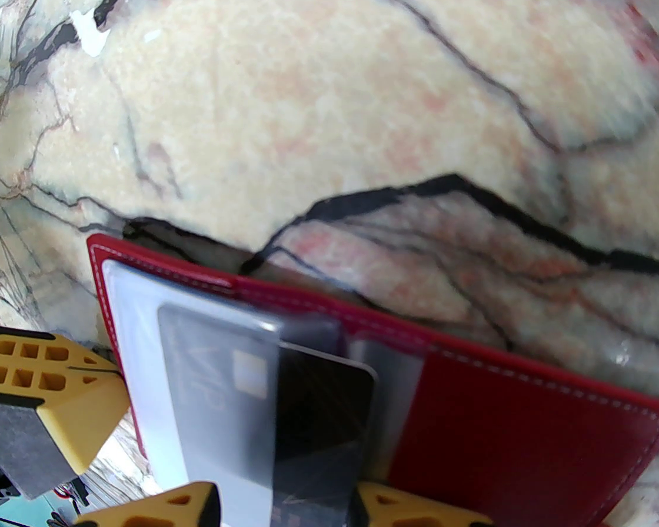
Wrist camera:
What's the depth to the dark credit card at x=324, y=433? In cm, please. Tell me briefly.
I'd say 8.2 cm.
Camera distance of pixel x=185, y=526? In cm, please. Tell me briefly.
About 5.9 cm from the camera.
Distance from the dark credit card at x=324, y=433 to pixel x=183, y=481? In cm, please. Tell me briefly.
About 7.4 cm, straight-line.
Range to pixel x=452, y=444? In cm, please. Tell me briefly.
That's 7.2 cm.
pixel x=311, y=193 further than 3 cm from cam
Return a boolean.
True
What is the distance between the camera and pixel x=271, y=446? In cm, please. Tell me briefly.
Pixel x=271, y=446 sits about 9.0 cm away.
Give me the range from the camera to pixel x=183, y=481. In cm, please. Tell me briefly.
Around 11.8 cm.
